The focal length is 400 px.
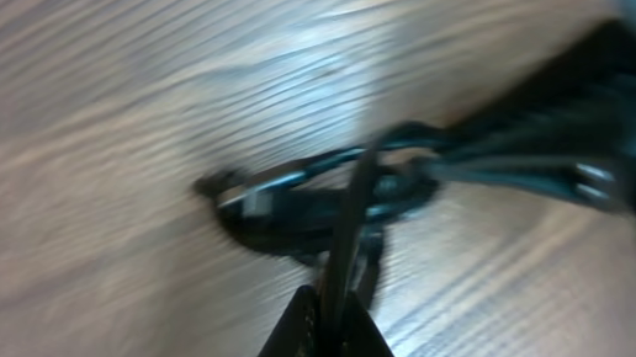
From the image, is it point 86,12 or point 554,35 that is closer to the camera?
point 86,12

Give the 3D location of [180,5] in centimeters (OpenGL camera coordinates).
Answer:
(-7.4, 9.4, -21.7)

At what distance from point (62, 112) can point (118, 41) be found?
4.8cm

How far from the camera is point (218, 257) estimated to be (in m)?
0.225

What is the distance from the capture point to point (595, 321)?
0.822 feet

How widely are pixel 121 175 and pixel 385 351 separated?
19.5 cm

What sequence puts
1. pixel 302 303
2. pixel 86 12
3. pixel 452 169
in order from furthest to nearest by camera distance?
1. pixel 86 12
2. pixel 452 169
3. pixel 302 303

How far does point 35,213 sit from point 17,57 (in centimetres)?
8.2

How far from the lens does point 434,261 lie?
0.238 m

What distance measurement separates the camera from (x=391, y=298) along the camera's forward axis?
236mm

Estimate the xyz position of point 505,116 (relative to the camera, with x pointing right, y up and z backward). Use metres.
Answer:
(0.069, 0.023, -0.143)

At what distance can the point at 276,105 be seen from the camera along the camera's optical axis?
0.736 ft

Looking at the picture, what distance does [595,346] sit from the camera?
0.251 m

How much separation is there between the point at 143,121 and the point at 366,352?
0.194m

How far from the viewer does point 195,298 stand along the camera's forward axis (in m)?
0.225

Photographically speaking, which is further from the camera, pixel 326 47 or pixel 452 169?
pixel 326 47

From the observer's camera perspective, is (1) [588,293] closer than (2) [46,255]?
No

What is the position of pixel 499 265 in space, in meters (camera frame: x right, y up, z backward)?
(0.112, -0.053, -0.242)

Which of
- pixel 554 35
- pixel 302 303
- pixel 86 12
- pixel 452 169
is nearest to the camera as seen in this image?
pixel 302 303

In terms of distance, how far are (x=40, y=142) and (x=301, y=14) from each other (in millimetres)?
155

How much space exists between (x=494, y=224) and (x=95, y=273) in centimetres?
22.9

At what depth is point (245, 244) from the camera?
22.6 cm

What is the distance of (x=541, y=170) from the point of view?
15.3cm
